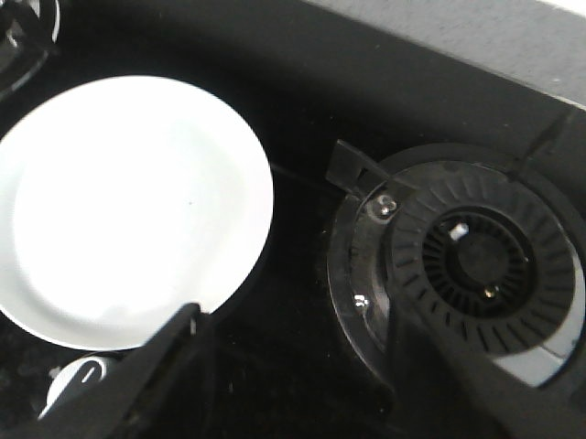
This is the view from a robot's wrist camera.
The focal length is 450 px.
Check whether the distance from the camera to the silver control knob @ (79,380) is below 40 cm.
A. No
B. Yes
B
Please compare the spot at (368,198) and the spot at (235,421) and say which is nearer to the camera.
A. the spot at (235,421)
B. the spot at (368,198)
A
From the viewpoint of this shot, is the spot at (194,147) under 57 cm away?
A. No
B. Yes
B
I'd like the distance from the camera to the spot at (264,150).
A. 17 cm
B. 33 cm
B
